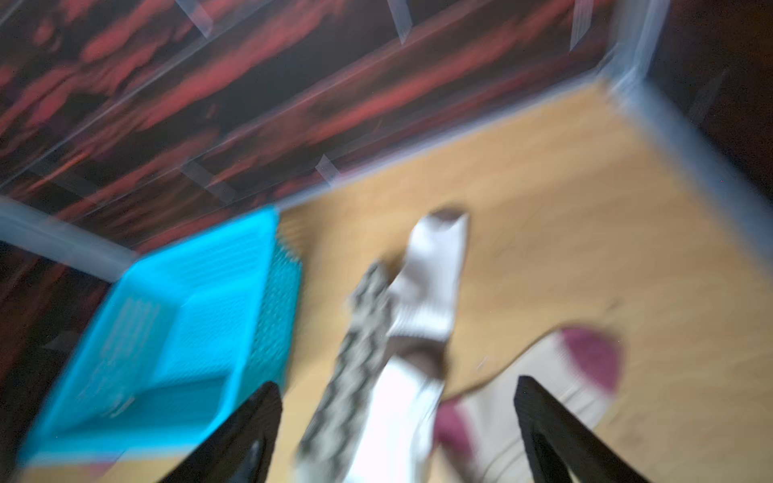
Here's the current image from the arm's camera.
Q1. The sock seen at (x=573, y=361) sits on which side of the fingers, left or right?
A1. Right

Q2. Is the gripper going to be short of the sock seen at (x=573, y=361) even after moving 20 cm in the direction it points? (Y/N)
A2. N

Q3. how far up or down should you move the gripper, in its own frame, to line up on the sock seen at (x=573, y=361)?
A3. Down by 10.9 cm

